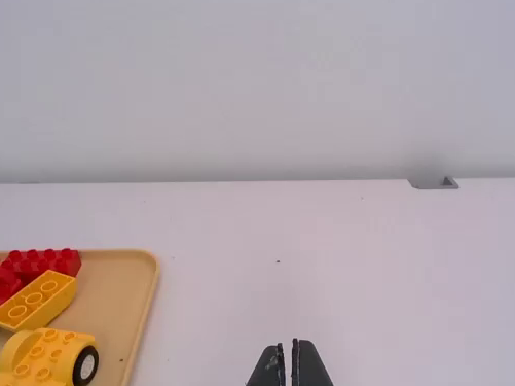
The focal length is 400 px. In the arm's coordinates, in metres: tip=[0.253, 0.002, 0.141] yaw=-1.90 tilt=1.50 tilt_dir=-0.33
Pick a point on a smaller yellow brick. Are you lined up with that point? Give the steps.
Smaller yellow brick: pixel (36, 299)
Going straight down, the gripper lands: below the image
Offset right in the image ~ -0.200 m
Offset up in the image ~ 0.192 m
Image right, in the arm's axes = (cos(yaw), sin(yaw)) = (cos(-1.90), sin(-1.90)) = (-0.323, -0.946)
Image up, in the arm's axes = (-sin(yaw), cos(yaw)) = (0.946, -0.323)
Move = offset right * image right + offset up * image up = -0.200 * (-0.323, -0.946) + 0.192 * (0.946, -0.323) = (0.246, 0.127) m
New position = tip + move = (0.253, 0.002) + (0.246, 0.127) = (0.499, 0.129) m
Distance to move = sqrt(0.246**2 + 0.127**2) = 0.277 m
Lined up (within 0.02 m)? 0.277 >= 0.02, so no
